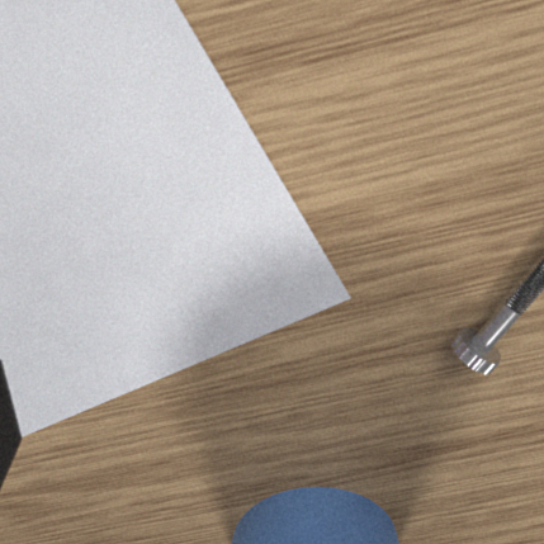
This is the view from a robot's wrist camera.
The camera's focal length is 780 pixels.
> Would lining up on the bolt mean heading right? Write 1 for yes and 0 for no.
1
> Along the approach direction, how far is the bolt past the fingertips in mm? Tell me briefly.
Approx. 85 mm.
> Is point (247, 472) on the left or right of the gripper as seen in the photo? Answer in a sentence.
The answer is left.
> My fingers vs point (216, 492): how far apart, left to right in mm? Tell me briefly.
Just about 41 mm to the left.
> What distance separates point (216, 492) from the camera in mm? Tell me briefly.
Approximately 262 mm.
